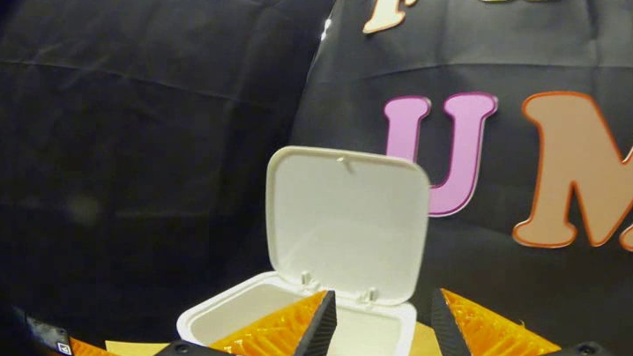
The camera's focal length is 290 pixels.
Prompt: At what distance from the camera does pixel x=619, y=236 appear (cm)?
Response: Maybe 24.8 cm.

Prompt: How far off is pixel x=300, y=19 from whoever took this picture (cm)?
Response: Approximately 97.5 cm.

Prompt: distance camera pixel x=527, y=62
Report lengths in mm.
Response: It's 393 mm away.

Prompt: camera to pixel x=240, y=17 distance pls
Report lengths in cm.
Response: Pixel x=240, y=17 sits about 83.3 cm away.

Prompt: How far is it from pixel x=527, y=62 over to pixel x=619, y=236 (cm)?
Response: 39.1 cm or so.

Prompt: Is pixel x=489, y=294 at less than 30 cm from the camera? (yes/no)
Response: no

